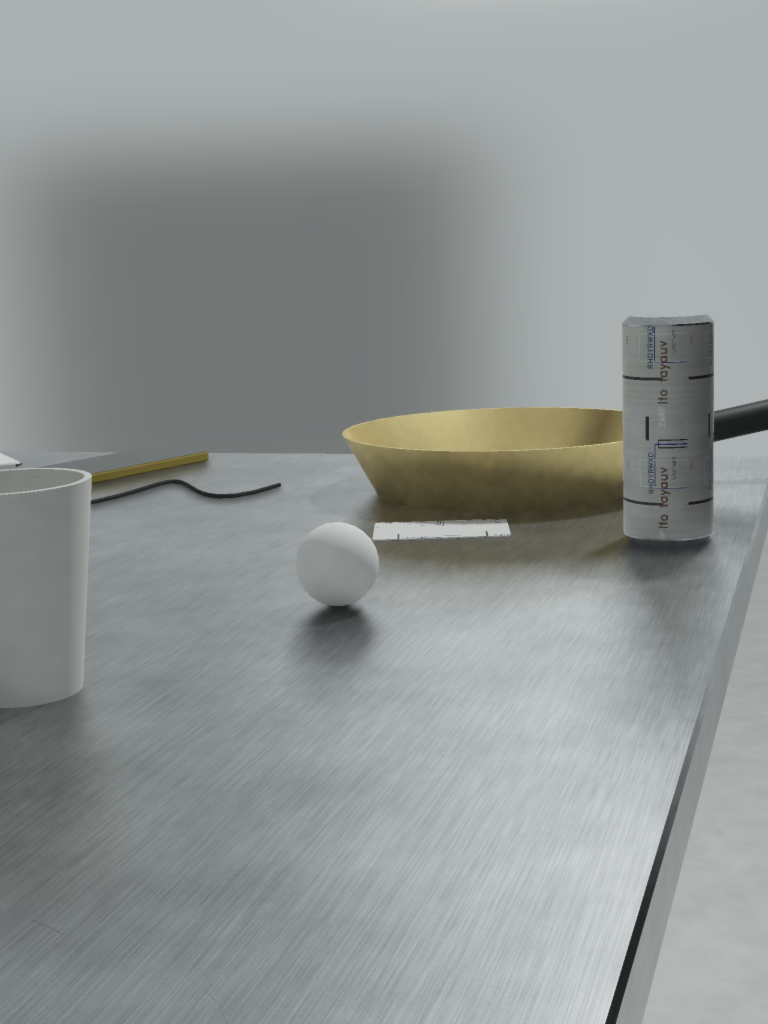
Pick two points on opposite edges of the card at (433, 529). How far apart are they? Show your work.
Physical size ≈ 8.5 cm
Edges: (374, 531), (508, 527)
Size in pixels = √((508 - 374)² + (531 - 527)²) = 134 px
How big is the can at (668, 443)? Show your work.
Physical size ≈ 13.5 cm
Edges: (668, 312), (668, 545)
Size in pixels = 545 - 312 = 233 px
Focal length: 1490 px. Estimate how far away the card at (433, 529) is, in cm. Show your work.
Depth = focal length × physical size / size in pixels = 1490 × 8.5 / 134 = 94.5 cm
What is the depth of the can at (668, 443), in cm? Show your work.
Depth = focal length × physical size / size in pixels = 1490 × 13.5 / 233 = 86.3 cm
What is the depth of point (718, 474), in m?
1.114
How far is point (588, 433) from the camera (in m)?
1.165
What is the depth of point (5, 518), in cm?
59.2
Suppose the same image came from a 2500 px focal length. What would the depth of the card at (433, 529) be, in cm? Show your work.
Depth = focal length × physical size / size in pixels = 2500 × 8.5 / 134 = 158.6 cm
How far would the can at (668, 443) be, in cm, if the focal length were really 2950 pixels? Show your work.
Depth = focal length × physical size / size in pixels = 2950 × 13.5 / 233 = 170.9 cm
